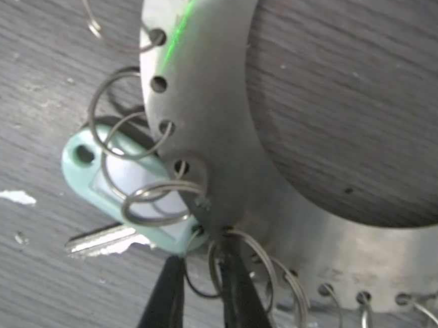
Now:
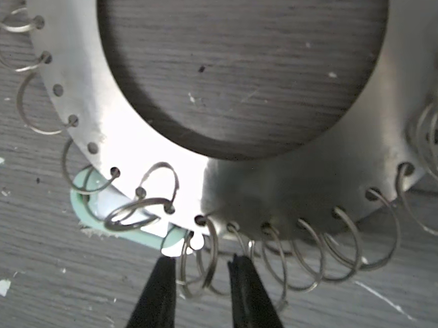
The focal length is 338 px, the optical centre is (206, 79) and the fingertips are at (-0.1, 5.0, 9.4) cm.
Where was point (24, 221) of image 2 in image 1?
[35, 277]
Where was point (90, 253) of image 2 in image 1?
out of view
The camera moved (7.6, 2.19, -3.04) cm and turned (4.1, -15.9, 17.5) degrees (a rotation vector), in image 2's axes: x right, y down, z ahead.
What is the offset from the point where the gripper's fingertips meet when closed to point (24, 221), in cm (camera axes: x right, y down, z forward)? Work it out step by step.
Match in image 1: (35, 277)
Lens distortion: small
With the camera's turn undone = (35, 277) rotated by (-4.1, 15.9, -17.5) degrees = (201, 323)
Parallax in x = 201 - 24 = 177 px
Pixels from centre = 201 - 206 = -5 px
Depth = (focal length * move right - pixels from centre * move ahead) / parallax = (338 * 7.6 - (-5) * (-3.04)) / 177 = (2568.8 - 15.2) / 177 = 2553.6 / 177 = 14.4 cm
Right of the camera ≈ -7.7 cm
Down from the camera ≈ 5.7 cm
From the fingertips = (right, down, depth) - fingertips = (-7.7, 5.7, 14.4) - (-0.1, 5.0, 9.4) = (-7.6, 0.7, 5.0) cm
Between the fingers? no
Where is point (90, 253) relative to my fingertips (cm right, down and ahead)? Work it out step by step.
Match in image 1: out of view, so can't triangulate
Depth by eye ≈ 14.0 cm
Right of the camera ≈ -4.8 cm
Down from the camera ≈ 6.7 cm
From the fingertips = (right, down, depth) - fingertips = (-4.8, 6.7, 14.0) - (-0.1, 5.0, 9.4) = (-4.7, 1.7, 4.6) cm
Between the fingers? no
